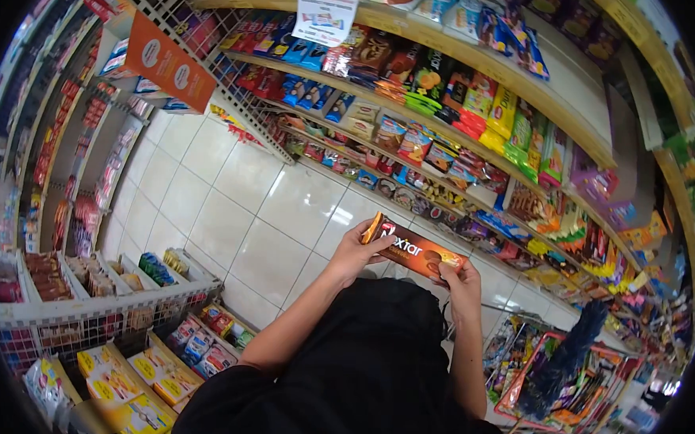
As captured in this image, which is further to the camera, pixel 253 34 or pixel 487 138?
pixel 253 34

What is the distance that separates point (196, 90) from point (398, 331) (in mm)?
666

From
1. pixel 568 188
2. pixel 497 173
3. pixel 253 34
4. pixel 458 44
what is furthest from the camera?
pixel 497 173

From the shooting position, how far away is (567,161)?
0.340 meters

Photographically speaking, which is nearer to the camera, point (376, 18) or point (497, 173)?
point (376, 18)

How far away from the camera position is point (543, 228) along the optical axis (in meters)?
0.509

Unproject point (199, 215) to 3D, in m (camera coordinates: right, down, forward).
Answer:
(-0.940, -0.006, 1.353)

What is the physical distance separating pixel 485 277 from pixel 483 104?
1126 millimetres

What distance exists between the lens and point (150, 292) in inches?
29.51

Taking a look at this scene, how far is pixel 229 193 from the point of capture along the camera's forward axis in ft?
4.458

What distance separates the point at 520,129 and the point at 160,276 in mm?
1501

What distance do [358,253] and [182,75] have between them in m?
0.522

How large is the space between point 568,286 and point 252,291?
1.745 m

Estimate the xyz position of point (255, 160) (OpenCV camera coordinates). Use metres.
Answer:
(-0.558, -0.345, 1.390)

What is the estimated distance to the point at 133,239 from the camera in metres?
1.348

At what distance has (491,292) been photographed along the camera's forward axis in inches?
46.68

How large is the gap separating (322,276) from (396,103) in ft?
1.183

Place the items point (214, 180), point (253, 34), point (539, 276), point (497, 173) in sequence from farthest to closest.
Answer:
point (214, 180) > point (539, 276) > point (497, 173) > point (253, 34)

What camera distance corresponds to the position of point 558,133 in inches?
14.39

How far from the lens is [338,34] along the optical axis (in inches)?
10.96

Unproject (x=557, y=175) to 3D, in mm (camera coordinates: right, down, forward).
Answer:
(429, -80, 355)

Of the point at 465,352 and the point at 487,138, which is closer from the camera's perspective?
the point at 465,352

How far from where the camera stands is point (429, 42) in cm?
25.7
